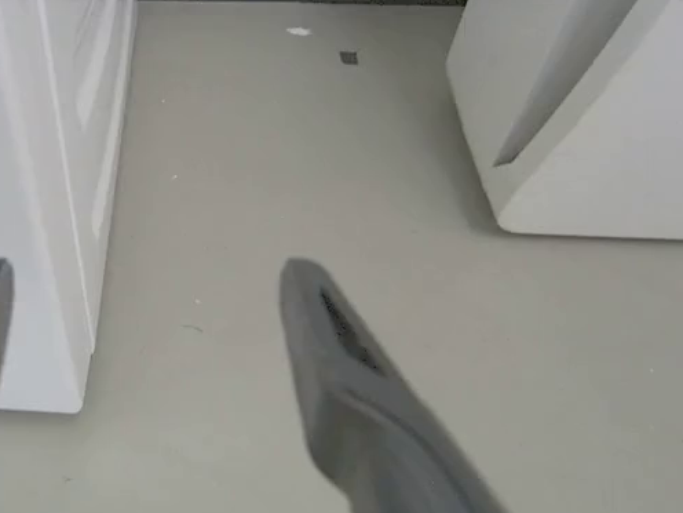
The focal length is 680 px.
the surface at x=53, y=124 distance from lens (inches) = 10.4
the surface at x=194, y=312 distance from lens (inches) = 19.6
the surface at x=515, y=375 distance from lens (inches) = 20.7
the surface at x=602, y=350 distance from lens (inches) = 21.8
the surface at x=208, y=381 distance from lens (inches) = 18.3
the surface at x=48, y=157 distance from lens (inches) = 10.3
